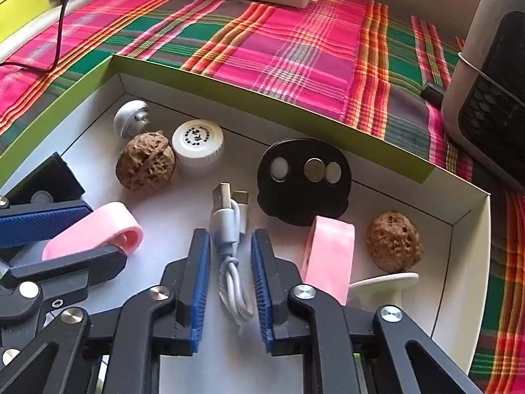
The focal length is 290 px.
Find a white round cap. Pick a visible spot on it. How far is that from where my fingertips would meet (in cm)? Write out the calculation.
Where the fingertips would meet: at (229, 245), depth ≈ 12.9 cm
White round cap: at (197, 142), depth ≈ 14.3 cm
Forward = object depth − fingertip depth = 14.3 − 12.9 = 1.4 cm
Right of the fingertips ≈ -1.6 cm
Down from the fingertips ≈ -4.8 cm
Total distance = √(forward² + right² + down²) = √(1.4² + (-1.6)² + (-4.8)²) = 5.2 cm
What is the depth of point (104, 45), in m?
0.252
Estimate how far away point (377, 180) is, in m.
0.135
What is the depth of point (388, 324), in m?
0.061
